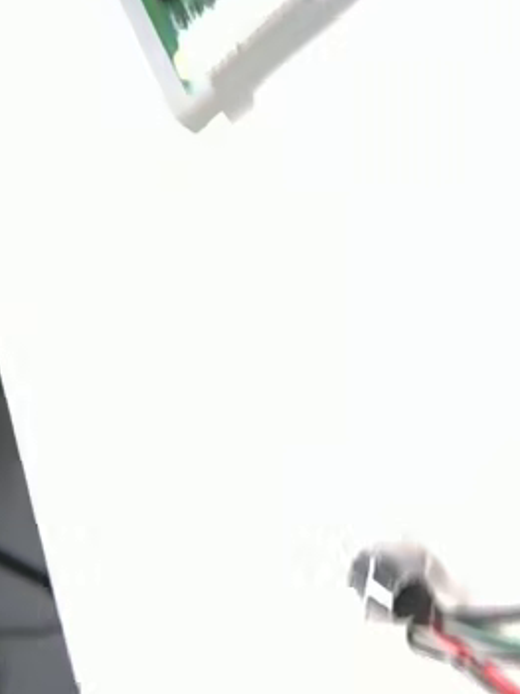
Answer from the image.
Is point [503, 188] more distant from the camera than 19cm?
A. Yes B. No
A.
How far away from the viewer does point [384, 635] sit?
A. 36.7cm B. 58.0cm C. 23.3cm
A.
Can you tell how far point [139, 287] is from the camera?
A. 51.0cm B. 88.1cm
A.
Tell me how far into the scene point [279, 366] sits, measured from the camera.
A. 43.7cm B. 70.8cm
A.
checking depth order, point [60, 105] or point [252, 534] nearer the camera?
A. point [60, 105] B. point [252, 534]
B.
